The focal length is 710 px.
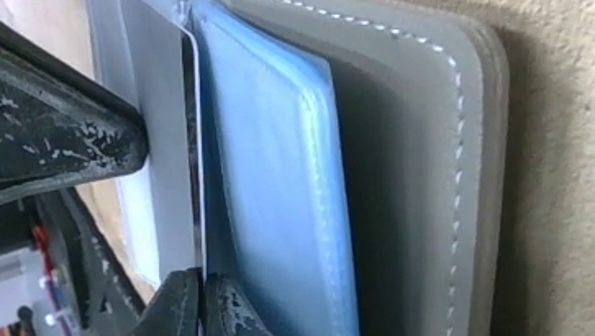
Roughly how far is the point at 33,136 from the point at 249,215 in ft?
0.23

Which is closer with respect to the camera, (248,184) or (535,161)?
(535,161)

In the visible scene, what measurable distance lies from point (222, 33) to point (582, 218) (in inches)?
2.49

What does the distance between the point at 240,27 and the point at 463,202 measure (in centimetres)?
4.8

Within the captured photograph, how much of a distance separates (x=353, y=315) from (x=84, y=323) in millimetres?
314

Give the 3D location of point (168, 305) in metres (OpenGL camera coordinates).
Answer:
(-0.021, -0.023, -0.115)

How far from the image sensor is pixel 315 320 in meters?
0.10

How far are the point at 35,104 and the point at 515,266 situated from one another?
11.7 cm

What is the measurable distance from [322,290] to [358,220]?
1.2 centimetres

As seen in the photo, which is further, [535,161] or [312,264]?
[312,264]

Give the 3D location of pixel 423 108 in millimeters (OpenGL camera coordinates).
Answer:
(14, 7, -85)

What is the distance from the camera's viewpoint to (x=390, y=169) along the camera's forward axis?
9.4 cm

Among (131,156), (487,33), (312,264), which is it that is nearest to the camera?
(487,33)

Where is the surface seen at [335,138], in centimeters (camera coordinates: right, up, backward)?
(0.4, 0.4, -9.2)

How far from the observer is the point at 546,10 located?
0.07m

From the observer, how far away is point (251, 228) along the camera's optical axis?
123mm

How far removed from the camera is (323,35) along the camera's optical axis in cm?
10.0

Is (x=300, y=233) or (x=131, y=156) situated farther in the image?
(x=131, y=156)

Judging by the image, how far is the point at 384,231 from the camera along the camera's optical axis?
0.326 ft

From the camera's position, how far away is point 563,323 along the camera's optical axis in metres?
0.08

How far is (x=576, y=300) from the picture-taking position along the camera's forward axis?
3.19 inches

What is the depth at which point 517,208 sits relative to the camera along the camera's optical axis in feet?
0.28

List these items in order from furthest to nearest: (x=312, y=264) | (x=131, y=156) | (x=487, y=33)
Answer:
1. (x=131, y=156)
2. (x=312, y=264)
3. (x=487, y=33)
